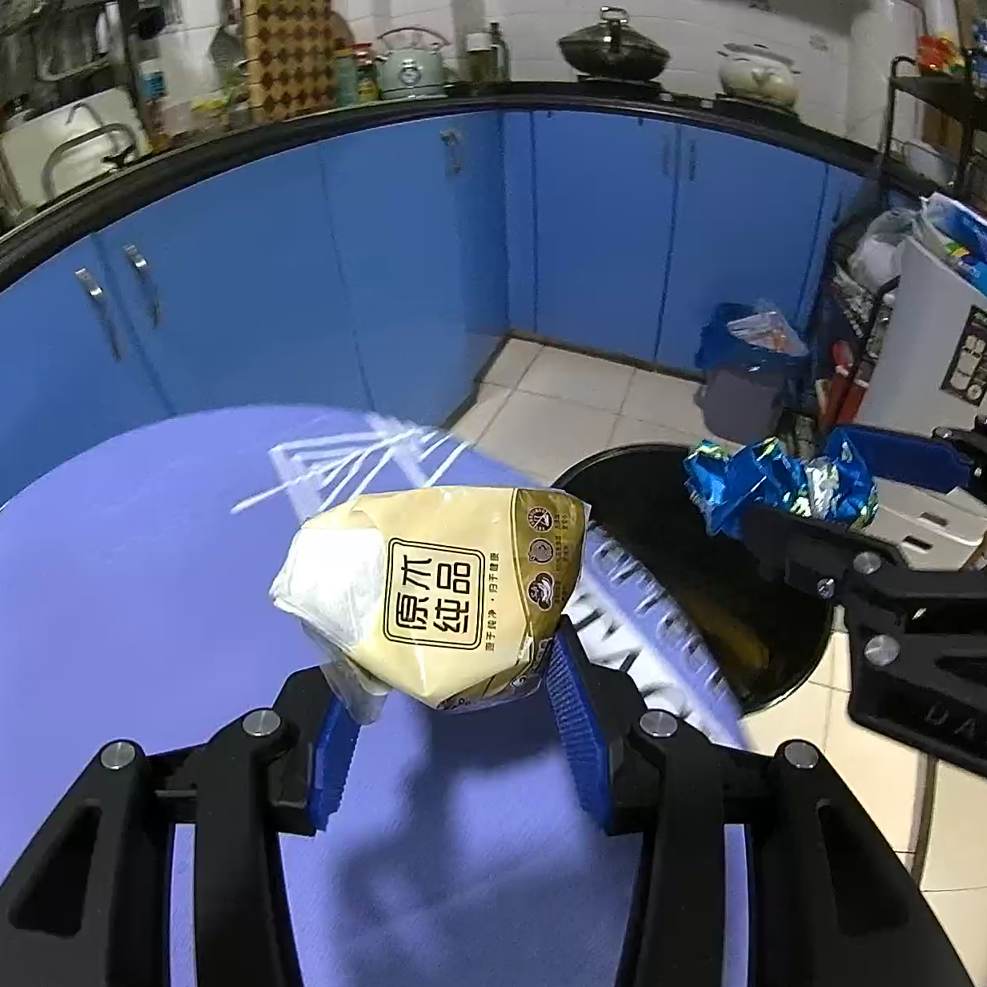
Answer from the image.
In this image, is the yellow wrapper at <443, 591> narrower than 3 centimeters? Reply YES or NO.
NO
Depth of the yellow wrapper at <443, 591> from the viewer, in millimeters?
107 millimeters
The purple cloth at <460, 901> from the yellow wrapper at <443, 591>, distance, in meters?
0.112 meters
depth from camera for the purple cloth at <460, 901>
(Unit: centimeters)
12.6 centimeters
